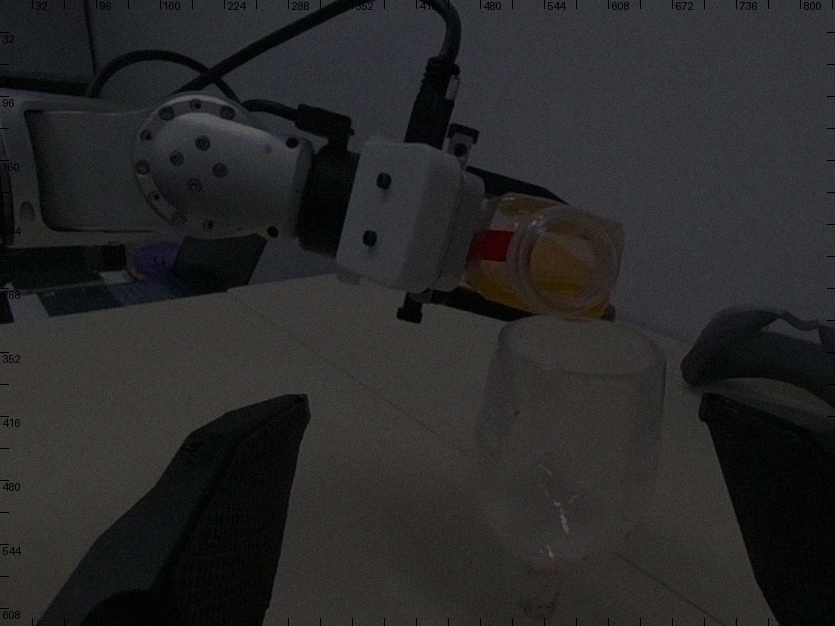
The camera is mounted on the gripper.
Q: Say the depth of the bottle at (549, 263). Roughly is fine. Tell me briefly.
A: Looking through the camera, the bottle at (549, 263) is about 0.21 meters away.
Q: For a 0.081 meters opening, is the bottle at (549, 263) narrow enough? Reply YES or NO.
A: YES
